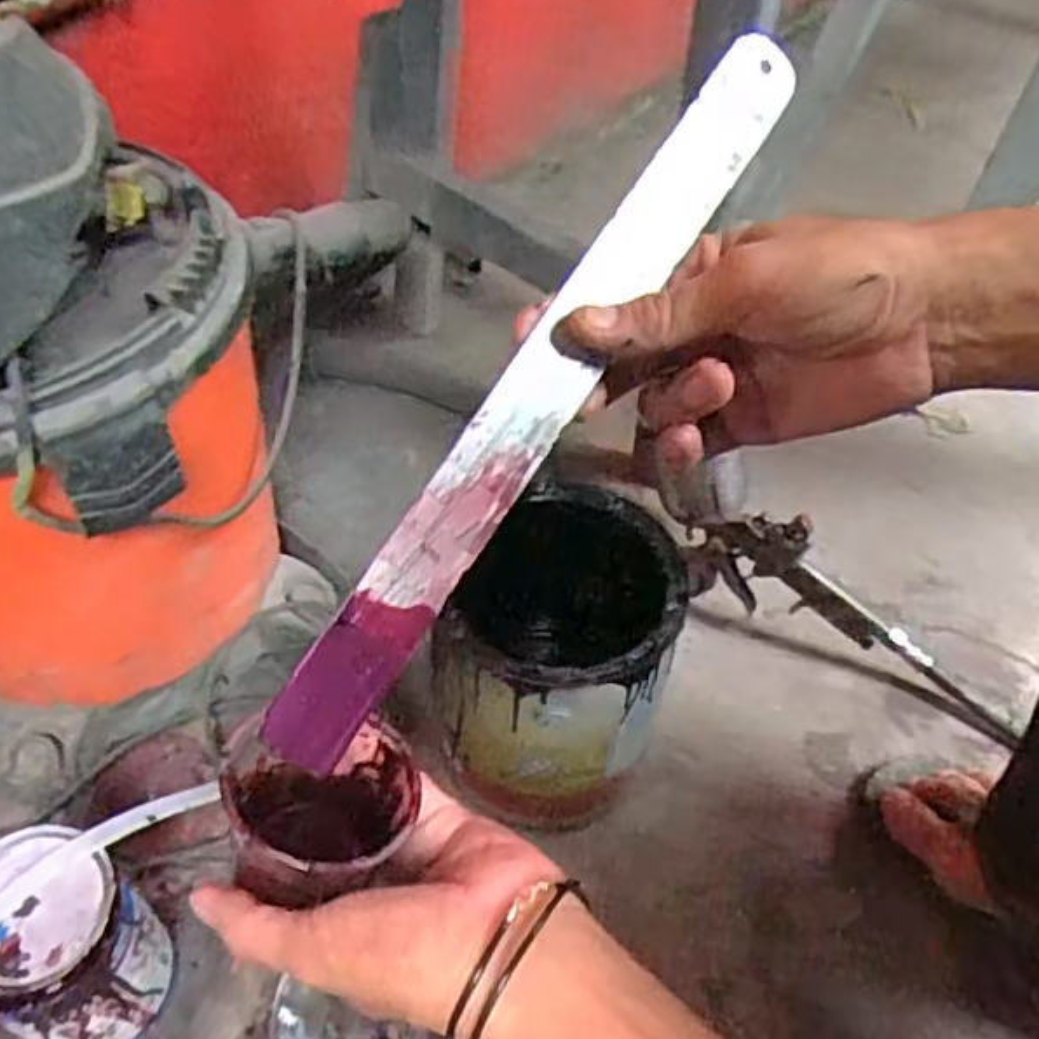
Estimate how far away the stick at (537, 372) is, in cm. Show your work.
Opposite edges: (780, 45), (285, 764)
Actual span ≈ 33.1 cm
Span in the image = √((780 - 285)² + (764 - 45)²) = 873 px
Focal length ≈ 980 px
Depth = focal length × actual span / span in the image = 980 × 33.1 / 873 = 37.2 cm
